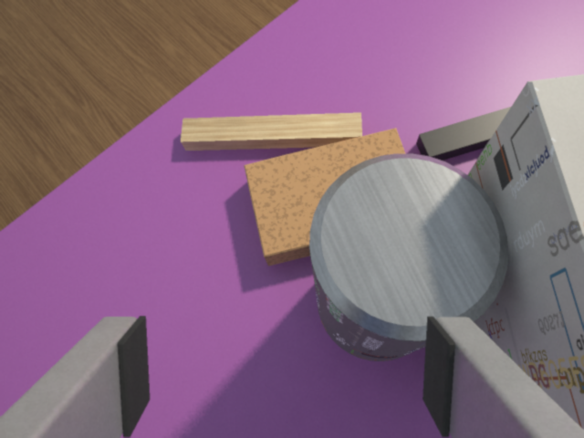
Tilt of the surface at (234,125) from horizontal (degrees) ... 0
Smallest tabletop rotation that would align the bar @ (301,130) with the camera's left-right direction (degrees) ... 1
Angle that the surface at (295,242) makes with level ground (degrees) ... 1
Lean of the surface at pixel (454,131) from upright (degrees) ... 90
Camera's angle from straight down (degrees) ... 20
